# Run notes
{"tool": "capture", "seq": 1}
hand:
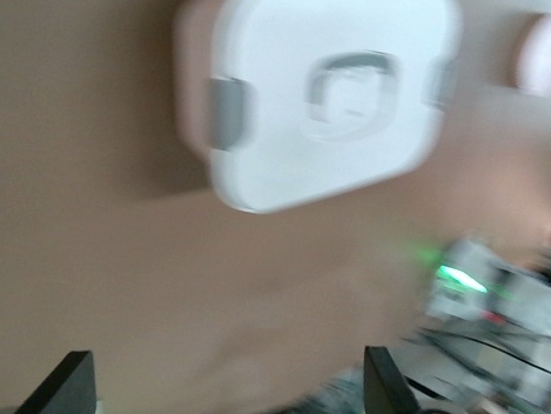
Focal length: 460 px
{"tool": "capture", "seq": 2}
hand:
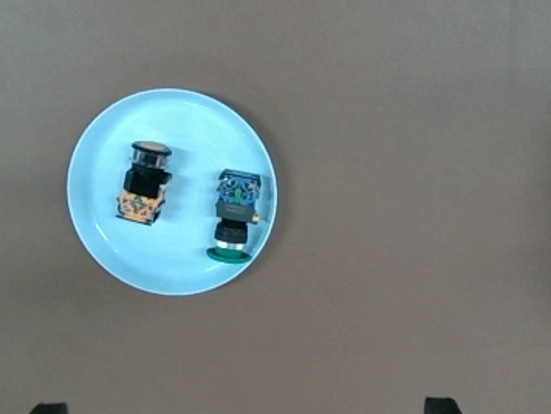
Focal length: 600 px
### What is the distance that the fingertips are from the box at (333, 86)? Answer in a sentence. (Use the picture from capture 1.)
From the end effector fingertips to the box at (333, 86) it is 36.1 cm.

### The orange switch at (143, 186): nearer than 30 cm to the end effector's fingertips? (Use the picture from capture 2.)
no

